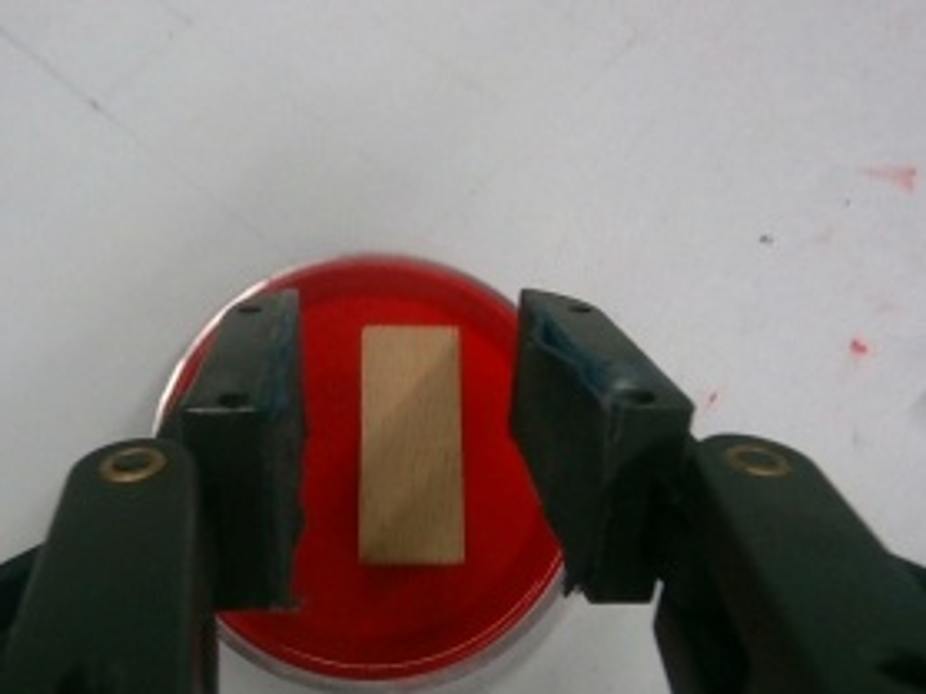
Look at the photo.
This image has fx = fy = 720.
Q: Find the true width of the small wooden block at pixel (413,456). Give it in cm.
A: The true width of the small wooden block at pixel (413,456) is 1.4 cm.
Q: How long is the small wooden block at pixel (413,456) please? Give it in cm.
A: Tip to tip, the small wooden block at pixel (413,456) measures about 3.3 cm.
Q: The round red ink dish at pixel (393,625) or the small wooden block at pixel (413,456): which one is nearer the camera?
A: Of the round red ink dish at pixel (393,625) and the small wooden block at pixel (413,456), the shallower in depth is the small wooden block.
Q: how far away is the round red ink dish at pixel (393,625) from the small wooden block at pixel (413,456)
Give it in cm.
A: The actual distance between the small wooden block at pixel (413,456) and the round red ink dish at pixel (393,625) is close to 3.8 cm.
